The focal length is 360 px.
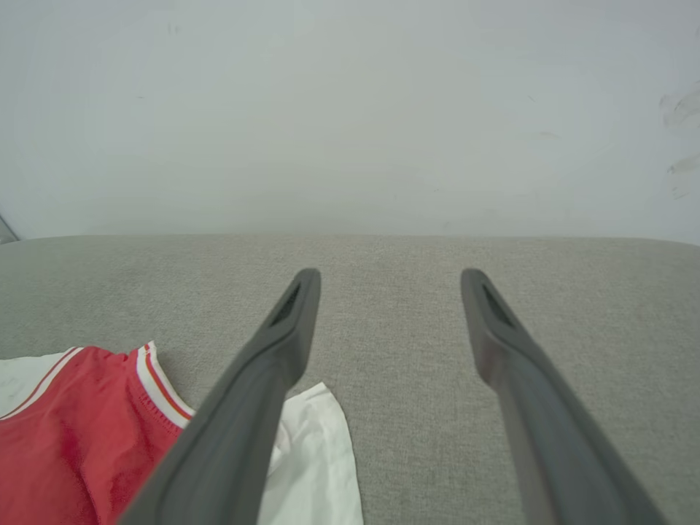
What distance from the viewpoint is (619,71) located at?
42.2cm

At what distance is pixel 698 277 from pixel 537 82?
1.021ft

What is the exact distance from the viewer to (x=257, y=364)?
77 millimetres

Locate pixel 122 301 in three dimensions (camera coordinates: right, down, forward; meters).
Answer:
(-0.239, 0.041, 0.393)

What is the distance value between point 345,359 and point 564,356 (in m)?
0.170

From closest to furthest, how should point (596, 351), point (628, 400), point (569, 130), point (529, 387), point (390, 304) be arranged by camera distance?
point (529, 387)
point (628, 400)
point (596, 351)
point (390, 304)
point (569, 130)

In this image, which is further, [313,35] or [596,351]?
[313,35]

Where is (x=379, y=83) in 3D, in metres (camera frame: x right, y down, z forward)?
(0.042, -0.259, 0.505)

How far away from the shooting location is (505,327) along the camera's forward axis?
0.083 meters

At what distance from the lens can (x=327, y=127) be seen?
56.0 centimetres

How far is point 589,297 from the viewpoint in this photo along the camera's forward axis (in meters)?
0.305

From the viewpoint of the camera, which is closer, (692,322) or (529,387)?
(529,387)

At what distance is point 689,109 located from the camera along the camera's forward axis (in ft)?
1.387

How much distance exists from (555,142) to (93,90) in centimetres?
75.4

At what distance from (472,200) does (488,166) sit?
0.204 ft

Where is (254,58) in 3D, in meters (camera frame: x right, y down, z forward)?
(-0.139, -0.299, 0.526)

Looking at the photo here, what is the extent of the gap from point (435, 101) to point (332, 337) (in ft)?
1.250

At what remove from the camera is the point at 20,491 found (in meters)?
0.209

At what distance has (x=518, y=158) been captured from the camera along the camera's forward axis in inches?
20.38

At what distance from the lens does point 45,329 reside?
0.374 metres

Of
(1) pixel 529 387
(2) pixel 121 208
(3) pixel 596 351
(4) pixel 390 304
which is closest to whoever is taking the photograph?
(1) pixel 529 387

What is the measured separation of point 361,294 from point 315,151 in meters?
0.329
